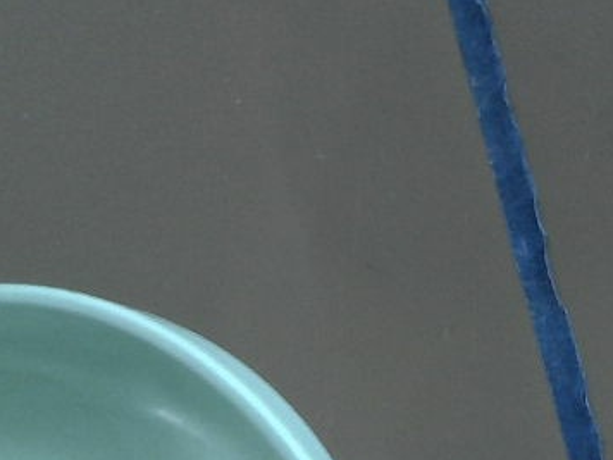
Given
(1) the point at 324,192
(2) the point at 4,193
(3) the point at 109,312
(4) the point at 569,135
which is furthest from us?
(2) the point at 4,193

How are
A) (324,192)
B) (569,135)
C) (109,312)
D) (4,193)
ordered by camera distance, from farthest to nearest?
1. (4,193)
2. (324,192)
3. (569,135)
4. (109,312)

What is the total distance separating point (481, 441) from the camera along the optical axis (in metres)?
0.235

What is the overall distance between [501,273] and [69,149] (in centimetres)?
14.2

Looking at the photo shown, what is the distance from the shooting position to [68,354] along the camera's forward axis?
188 mm

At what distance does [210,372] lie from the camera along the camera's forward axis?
18.7cm

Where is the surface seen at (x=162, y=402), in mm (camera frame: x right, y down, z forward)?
(-34, 41, 190)

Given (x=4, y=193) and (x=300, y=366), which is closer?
(x=300, y=366)

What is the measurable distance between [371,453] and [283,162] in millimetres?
92

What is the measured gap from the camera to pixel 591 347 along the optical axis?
22.3cm

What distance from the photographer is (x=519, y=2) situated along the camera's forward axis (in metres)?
0.216

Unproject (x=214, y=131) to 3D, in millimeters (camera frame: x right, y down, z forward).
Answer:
(-28, -30, 244)

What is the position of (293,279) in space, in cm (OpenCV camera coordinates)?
(-0.4, 1.5, 24.4)

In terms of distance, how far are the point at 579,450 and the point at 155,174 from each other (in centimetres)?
15.0

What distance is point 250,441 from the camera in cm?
18.6

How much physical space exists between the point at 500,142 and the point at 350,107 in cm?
4.4

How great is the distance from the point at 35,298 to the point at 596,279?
0.482 ft

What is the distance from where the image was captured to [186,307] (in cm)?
25.5

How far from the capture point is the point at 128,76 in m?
0.250

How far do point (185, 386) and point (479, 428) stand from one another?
0.094 meters

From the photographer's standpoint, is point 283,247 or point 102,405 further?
point 283,247

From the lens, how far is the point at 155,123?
24.9 centimetres
